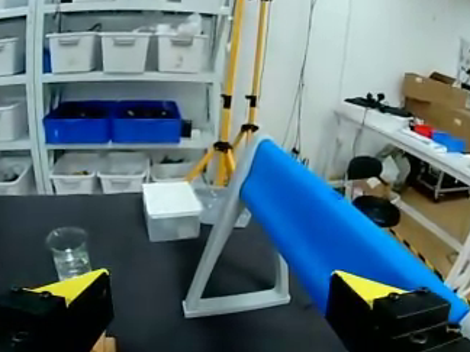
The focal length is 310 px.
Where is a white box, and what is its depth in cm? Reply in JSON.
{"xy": [174, 209], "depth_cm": 56.9}
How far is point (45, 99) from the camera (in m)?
1.701
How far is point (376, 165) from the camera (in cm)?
173.1
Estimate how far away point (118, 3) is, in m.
1.463
